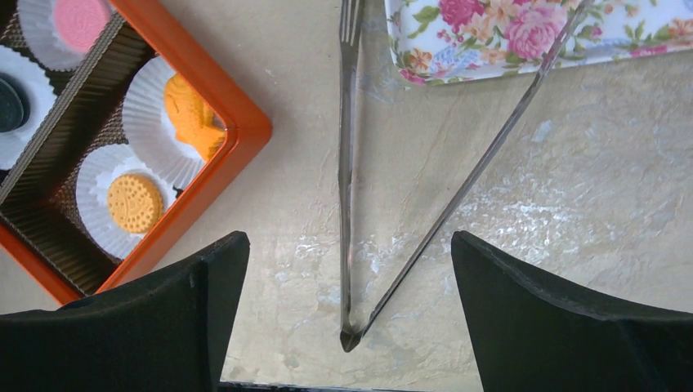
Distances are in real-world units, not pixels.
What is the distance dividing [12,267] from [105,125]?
0.190 m

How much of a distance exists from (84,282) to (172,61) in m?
0.192

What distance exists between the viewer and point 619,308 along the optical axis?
2.75 inches

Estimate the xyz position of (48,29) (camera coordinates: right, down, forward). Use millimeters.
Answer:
(-223, -126, 258)

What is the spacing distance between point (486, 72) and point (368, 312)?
0.634ft

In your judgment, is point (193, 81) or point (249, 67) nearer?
point (193, 81)

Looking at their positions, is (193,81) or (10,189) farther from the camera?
(10,189)

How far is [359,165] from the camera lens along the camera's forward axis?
0.258 metres

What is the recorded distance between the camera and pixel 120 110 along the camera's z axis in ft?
0.888

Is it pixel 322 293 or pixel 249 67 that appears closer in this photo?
pixel 249 67

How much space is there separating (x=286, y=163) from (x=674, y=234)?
0.270m

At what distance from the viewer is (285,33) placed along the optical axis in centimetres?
24.6

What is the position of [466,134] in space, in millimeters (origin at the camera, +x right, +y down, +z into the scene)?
(77, -46, 241)

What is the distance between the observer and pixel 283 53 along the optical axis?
24.9cm

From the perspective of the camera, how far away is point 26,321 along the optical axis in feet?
0.167

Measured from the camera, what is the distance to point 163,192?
0.928 ft

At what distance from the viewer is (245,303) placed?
300 millimetres

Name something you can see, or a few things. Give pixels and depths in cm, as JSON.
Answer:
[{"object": "compartment box", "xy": [241, 122], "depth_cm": 21.8}, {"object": "floral tray", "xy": [491, 24], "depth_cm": 22.1}]
